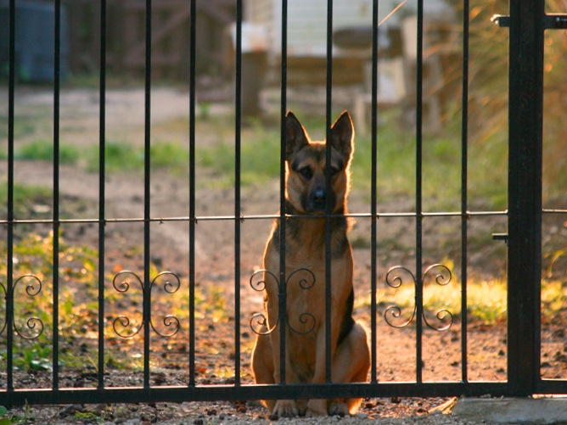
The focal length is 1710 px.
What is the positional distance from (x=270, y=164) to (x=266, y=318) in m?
19.2

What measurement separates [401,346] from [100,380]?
197 inches

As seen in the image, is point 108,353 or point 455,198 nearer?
point 108,353

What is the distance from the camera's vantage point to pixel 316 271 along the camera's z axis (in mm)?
9515

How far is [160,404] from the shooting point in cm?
983

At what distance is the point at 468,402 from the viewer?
344 inches

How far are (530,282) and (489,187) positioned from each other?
12577 mm

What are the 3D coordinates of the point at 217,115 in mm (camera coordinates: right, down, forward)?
(-1606, -2363, 41852)

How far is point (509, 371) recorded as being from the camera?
29.0 ft

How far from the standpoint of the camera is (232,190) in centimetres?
2508

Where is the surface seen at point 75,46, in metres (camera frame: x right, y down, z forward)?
(-7.05, -5.65, 58.25)

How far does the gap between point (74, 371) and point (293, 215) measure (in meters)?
2.31

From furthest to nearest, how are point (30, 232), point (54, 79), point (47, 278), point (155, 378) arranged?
point (30, 232) > point (47, 278) > point (155, 378) > point (54, 79)

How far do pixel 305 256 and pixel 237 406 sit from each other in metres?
1.07

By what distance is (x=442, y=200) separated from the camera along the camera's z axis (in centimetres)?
2112

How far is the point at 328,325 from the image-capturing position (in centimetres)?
891

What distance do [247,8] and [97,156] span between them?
2475 centimetres

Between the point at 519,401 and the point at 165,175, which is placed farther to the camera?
the point at 165,175

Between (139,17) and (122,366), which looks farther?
(139,17)

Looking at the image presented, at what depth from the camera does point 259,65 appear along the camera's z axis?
1612 inches

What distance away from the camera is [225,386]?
8.64m

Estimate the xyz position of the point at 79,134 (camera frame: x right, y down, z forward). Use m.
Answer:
(-4.31, -1.65, 36.21)

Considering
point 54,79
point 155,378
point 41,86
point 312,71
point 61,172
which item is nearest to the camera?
point 54,79
